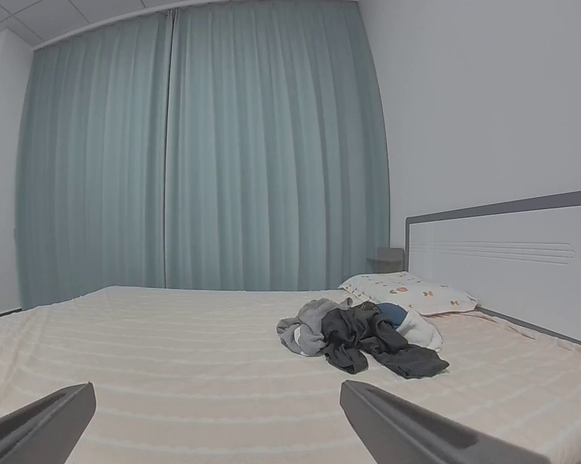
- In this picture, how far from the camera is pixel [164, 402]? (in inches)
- approximately 15.5 in
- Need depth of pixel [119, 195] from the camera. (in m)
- approximately 1.800 m
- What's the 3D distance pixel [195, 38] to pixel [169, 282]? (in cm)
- approximately 209.1 cm
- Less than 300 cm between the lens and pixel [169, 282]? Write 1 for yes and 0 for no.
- 1
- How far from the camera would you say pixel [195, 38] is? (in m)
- approximately 1.955 m
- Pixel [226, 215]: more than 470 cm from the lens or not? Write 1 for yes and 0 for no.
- 0
